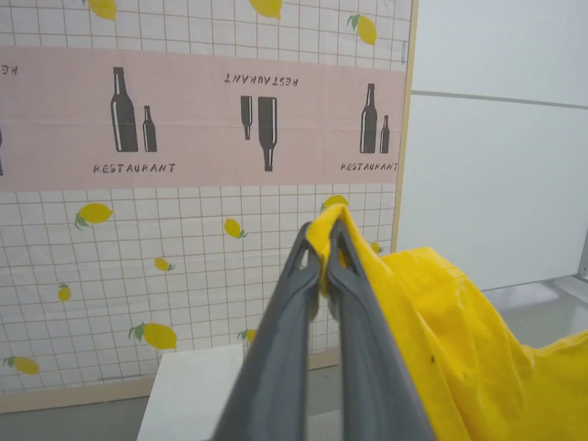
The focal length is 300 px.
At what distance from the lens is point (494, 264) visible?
4.086 feet

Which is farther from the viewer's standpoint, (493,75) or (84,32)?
(493,75)

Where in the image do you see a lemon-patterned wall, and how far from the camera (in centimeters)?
(105, 245), 74.9 centimeters

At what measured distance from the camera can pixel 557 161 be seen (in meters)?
1.145

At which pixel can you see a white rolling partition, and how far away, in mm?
(503, 184), 1121 mm

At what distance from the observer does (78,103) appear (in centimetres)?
64.6

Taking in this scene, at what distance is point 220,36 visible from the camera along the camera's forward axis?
66.1 centimetres

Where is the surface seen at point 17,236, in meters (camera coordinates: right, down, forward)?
(-0.635, 0.037, 0.703)

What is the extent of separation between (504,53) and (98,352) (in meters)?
1.535

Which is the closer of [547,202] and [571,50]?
[571,50]

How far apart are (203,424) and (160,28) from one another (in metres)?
0.859

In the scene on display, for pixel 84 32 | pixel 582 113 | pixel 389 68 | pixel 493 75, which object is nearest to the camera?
pixel 84 32

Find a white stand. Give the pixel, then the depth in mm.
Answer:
(190,386), 766 mm

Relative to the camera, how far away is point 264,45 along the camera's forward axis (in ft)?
2.238

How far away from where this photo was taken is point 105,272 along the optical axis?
0.768m

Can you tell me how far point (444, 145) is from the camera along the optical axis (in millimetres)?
1014

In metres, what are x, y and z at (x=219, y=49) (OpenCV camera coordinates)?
(-0.167, -0.387, 0.668)

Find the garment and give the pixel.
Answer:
(472, 343)

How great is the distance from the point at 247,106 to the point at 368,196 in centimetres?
41.0

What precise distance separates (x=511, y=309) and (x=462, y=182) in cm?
70.5

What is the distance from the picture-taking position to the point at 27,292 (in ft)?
2.444
